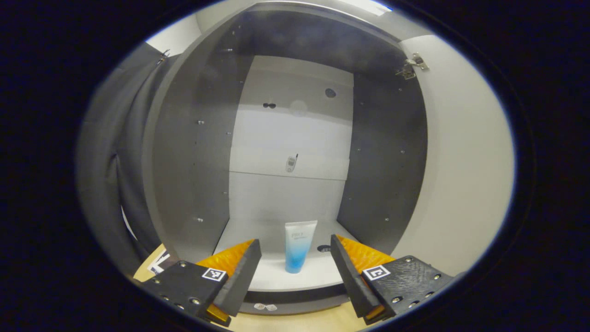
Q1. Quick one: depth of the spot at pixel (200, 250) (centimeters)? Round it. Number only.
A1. 17

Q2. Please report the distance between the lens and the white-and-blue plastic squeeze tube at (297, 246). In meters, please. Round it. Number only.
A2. 0.21

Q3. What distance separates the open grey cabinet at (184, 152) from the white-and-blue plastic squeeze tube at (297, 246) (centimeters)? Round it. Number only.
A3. 23

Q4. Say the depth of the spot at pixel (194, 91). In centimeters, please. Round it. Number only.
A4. 13

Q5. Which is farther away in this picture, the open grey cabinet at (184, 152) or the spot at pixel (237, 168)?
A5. spot at pixel (237, 168)

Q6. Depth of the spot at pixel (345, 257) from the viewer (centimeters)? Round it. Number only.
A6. 10

